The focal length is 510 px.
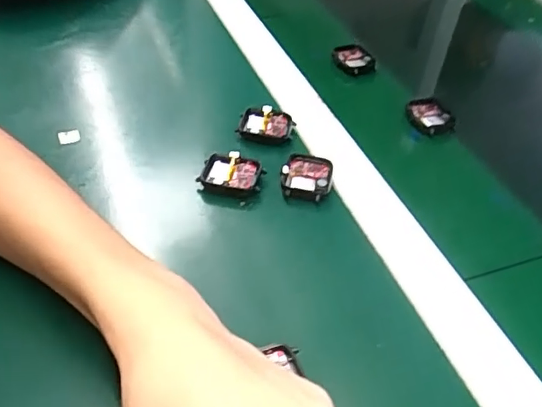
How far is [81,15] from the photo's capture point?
1.960ft

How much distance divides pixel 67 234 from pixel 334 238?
0.614 feet

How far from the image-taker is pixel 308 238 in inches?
15.02

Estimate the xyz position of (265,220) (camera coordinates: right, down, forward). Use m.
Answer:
(-0.004, 0.013, 0.387)

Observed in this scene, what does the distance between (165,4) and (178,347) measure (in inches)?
19.82

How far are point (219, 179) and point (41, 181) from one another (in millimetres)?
132

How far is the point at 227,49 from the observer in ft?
2.039

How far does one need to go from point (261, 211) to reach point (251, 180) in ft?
0.080

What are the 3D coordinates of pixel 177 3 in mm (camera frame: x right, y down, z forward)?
(-113, -240, 630)

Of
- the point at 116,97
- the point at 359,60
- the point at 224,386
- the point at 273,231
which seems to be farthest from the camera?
the point at 116,97

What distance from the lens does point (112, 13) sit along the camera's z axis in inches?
24.15

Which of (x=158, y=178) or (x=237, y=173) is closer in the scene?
(x=237, y=173)

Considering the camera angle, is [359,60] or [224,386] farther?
[359,60]

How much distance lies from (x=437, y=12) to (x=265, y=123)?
0.587 metres

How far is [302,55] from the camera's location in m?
1.001

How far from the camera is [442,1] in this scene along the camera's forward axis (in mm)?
863

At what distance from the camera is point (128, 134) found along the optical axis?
2.196 feet

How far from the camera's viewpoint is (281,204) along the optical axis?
388 millimetres

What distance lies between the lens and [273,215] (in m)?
0.387

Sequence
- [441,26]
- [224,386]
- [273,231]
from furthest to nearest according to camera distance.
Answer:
[441,26] > [273,231] > [224,386]

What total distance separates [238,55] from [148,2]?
0.121 m

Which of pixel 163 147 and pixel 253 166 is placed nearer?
pixel 253 166

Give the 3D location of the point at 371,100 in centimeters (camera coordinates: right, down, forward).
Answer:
(10.8, -11.1, 56.2)
